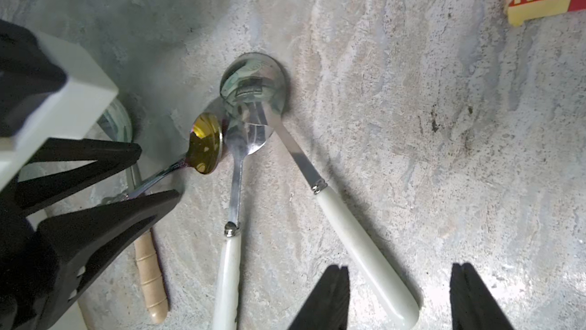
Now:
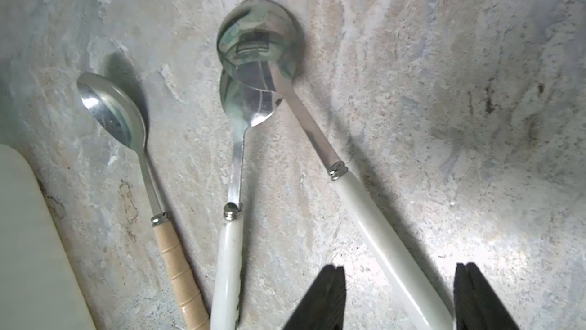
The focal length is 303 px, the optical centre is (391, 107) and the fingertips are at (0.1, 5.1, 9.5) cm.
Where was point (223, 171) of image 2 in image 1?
[223, 197]
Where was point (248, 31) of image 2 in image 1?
[245, 78]
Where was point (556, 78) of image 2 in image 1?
[481, 102]
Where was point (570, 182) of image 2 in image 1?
[498, 181]
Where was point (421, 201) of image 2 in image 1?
[388, 207]
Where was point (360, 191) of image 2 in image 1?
[339, 203]
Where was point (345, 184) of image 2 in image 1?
[326, 199]
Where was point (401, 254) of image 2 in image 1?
[375, 254]
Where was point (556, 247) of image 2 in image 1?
[493, 235]
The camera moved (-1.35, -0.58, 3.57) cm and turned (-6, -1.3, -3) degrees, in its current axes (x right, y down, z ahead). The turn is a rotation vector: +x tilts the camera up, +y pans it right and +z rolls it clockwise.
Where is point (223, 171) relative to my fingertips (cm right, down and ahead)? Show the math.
Same point in image 1: (223, 197)
Lens distortion: small, but non-square pixels can throw off triangulation
Depth: about 17.2 cm
Right of the camera: about -9.6 cm
Down from the camera: about 3.4 cm
From the fingertips = (right, down, depth) - fingertips = (-9.6, 3.4, 17.2) - (0.1, 5.1, 9.5) = (-9.7, -1.7, 7.7) cm
Between the fingers? no
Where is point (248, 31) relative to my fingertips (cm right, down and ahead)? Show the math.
Same point in image 1: (245, 78)
Lens distortion: small
Without the rotation = (245, 78) rotated by (6, 1.3, 3) degrees = (254, 38)
Disparity in y = 38 - 31 = 7 px, too small to triangulate
Depth: about 14.9 cm
Right of the camera: about -7.0 cm
Down from the camera: about -3.5 cm
From the fingertips = (right, down, depth) - fingertips = (-7.0, -3.5, 14.9) - (0.1, 5.1, 9.5) = (-7.1, -8.6, 5.4) cm
Between the fingers? no
